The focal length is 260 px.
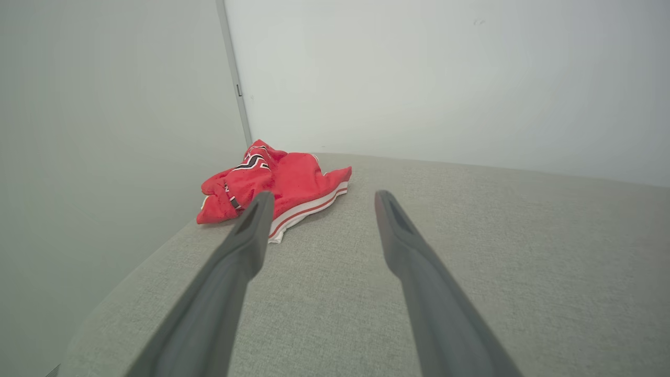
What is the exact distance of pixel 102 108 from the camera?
1.601 feet

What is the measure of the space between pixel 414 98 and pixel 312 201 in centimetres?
46.6

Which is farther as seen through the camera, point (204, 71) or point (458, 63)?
point (204, 71)

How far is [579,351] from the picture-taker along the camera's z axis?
0.600ft

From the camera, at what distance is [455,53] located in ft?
1.893

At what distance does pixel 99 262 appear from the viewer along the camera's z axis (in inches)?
19.98

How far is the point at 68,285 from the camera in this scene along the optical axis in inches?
17.97

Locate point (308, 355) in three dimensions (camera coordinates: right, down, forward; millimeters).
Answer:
(-22, 141, 201)

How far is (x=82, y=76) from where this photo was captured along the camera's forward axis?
0.449 m

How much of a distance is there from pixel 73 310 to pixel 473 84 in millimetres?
970

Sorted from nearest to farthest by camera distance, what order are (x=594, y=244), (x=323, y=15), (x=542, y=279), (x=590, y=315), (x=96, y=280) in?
(x=590, y=315), (x=542, y=279), (x=594, y=244), (x=96, y=280), (x=323, y=15)

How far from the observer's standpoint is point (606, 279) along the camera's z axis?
9.03 inches

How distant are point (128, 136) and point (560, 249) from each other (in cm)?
76.5

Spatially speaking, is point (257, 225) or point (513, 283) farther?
point (513, 283)

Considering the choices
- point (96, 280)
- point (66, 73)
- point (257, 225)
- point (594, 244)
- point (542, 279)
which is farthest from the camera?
point (96, 280)

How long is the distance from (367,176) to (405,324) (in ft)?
0.860

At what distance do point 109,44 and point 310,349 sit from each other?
650 mm

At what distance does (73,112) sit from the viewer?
446 mm

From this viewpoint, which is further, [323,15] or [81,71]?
[323,15]

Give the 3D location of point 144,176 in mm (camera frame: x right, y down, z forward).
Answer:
(-445, -7, 581)

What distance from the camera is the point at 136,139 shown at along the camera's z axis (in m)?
0.557

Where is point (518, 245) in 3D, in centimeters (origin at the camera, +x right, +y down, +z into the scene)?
(20.1, 7.3, 27.5)

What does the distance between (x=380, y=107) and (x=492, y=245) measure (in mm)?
497
